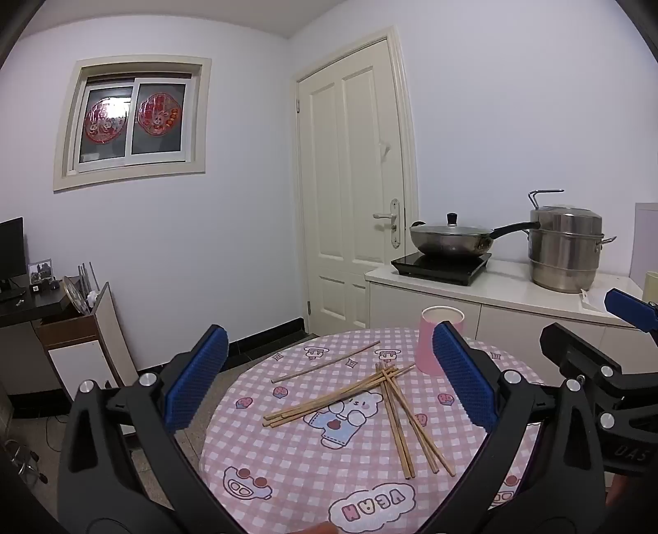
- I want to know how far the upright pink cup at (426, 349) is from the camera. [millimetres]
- about 403 millimetres
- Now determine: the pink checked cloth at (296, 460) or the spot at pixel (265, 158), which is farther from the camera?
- the spot at pixel (265, 158)
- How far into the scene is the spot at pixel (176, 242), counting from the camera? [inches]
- about 52.6 inches
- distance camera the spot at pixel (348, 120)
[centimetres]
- about 139.1 centimetres
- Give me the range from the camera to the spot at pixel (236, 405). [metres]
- about 0.341 metres
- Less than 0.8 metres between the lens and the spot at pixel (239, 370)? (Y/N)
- N
